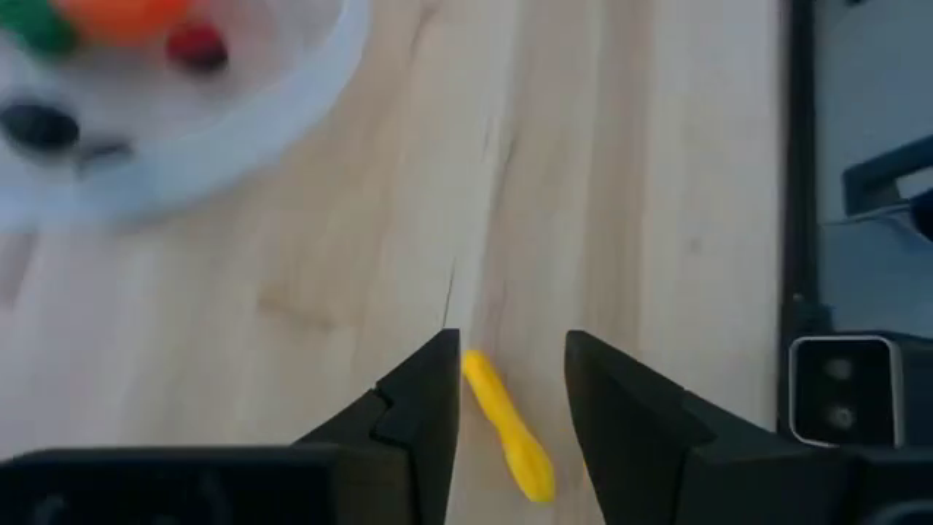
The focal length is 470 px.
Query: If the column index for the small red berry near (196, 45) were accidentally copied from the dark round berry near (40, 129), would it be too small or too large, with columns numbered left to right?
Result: too small
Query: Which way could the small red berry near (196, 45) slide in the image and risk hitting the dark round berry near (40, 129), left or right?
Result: left
